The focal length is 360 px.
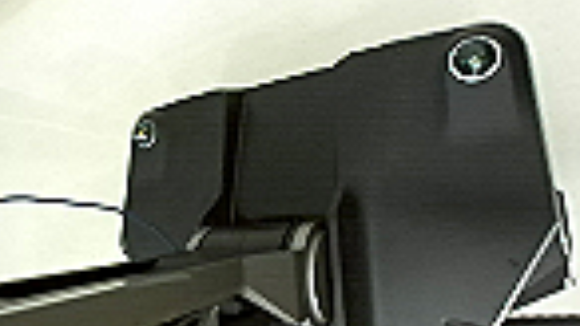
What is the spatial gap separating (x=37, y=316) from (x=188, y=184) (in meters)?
0.44

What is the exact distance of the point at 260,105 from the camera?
61.9 centimetres

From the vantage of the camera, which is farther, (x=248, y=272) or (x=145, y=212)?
(x=145, y=212)

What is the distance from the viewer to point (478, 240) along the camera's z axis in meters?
0.39

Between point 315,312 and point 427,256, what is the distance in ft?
0.46

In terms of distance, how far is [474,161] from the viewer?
413 millimetres

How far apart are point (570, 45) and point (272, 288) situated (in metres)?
0.64

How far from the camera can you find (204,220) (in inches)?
21.95

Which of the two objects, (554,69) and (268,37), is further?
(268,37)

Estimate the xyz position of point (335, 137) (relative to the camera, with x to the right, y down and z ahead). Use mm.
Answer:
(66, -37, 521)

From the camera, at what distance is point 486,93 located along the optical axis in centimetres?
41.9

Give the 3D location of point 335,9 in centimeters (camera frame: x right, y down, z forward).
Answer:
(10.3, -34.9, 82.7)

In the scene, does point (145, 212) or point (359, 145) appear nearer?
point (359, 145)

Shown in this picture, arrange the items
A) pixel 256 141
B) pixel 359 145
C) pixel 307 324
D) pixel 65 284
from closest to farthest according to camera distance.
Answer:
pixel 65 284 → pixel 307 324 → pixel 359 145 → pixel 256 141

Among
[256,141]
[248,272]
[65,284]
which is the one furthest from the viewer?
[256,141]

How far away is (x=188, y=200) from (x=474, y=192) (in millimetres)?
417

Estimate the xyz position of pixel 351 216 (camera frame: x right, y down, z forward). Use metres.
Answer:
(0.076, 0.066, 0.444)

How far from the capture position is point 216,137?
59.3 centimetres

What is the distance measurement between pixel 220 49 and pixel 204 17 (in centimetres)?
11.9

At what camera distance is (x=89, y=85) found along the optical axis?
1200 millimetres

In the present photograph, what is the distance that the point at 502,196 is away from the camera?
1.295 feet

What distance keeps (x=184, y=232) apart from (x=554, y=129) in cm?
63.3

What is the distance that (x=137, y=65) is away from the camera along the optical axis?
109.7cm
